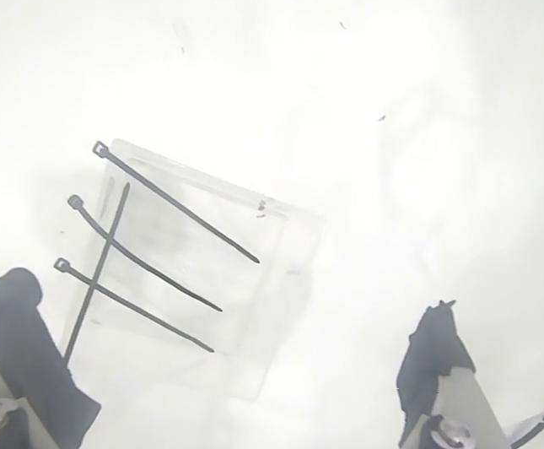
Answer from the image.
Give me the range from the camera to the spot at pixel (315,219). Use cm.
21.3
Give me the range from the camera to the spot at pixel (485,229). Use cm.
24.3
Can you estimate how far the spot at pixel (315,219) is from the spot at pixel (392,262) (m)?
0.056
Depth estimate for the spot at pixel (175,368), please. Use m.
0.199
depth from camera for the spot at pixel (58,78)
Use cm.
17.4
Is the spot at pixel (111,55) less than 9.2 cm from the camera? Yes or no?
no
